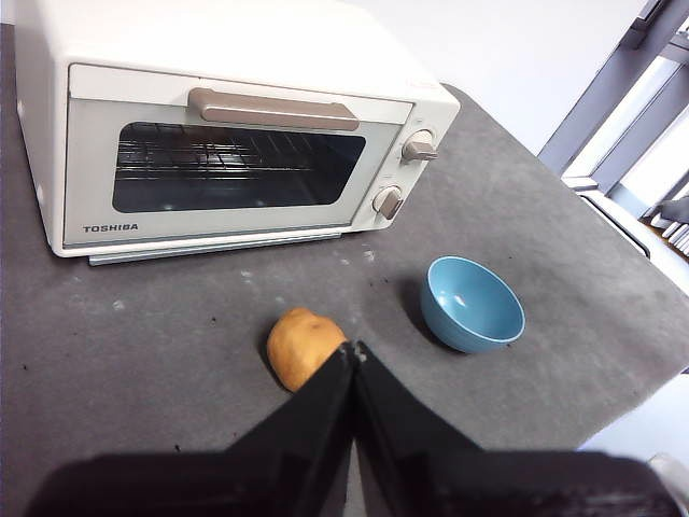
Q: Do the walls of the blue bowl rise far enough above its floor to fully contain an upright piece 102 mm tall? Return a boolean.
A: false
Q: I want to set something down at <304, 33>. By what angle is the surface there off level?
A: ~1 degree
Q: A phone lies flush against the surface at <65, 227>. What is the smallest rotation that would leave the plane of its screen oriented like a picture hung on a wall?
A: ~1 degree
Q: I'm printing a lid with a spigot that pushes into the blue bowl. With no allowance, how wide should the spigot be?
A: ~109 mm
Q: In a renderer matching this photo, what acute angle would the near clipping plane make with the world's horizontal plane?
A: ~51 degrees
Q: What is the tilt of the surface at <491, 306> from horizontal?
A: ~58 degrees
